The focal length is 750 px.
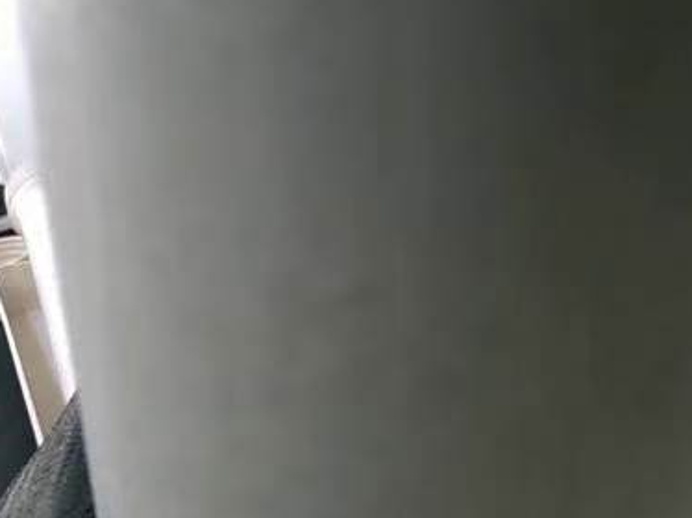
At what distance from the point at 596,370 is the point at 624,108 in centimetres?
1.7

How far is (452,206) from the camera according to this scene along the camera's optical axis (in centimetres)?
4.6

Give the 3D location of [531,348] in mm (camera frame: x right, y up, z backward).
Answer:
(12, -6, -50)

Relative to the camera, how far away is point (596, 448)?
0.178 ft

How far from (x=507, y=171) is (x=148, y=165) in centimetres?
2.3

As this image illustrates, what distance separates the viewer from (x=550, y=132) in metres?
0.045

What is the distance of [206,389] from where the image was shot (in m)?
0.053

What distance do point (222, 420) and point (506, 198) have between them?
0.98 inches

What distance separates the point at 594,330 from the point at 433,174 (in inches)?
0.60

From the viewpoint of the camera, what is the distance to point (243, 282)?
0.161ft

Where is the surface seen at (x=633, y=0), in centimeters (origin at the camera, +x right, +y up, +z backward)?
(1.6, 1.4, -4.3)

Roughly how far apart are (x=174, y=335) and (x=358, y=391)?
13mm

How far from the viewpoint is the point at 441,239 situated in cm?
4.7

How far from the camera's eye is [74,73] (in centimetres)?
4.8

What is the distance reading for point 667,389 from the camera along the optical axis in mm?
54

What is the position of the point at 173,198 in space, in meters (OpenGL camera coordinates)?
(-0.011, 0.004, -0.048)

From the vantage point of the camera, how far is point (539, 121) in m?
0.045
